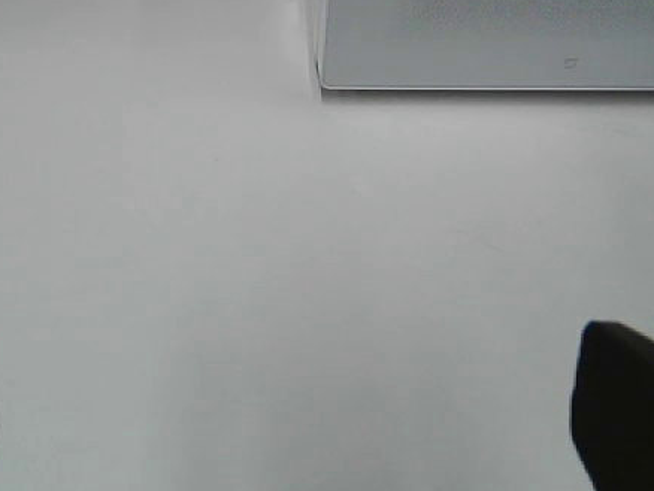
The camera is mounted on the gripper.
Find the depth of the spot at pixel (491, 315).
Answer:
In camera coordinates, the spot at pixel (491, 315) has a depth of 41.8 centimetres.
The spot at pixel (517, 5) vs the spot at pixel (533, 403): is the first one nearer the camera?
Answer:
No.
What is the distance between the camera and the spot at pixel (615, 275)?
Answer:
The camera sees the spot at pixel (615, 275) at a depth of 43.4 centimetres.
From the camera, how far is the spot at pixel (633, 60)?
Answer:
Along the camera's viewing axis, the spot at pixel (633, 60) is 49.4 centimetres out.
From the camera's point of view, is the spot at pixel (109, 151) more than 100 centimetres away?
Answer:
No.
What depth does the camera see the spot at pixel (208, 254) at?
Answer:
From where the picture was taken, the spot at pixel (208, 254) is about 43.5 centimetres away.
